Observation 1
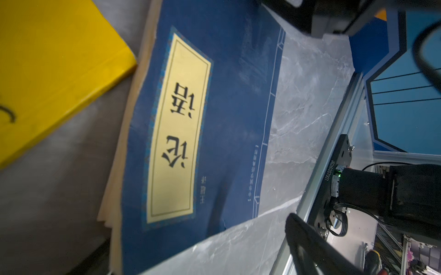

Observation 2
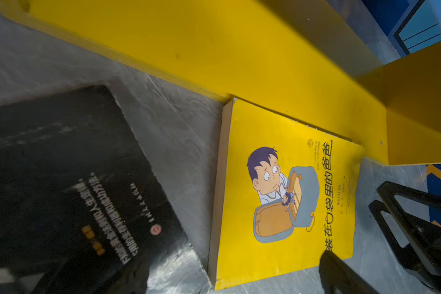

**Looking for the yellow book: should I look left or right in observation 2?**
right

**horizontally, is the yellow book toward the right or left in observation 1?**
left

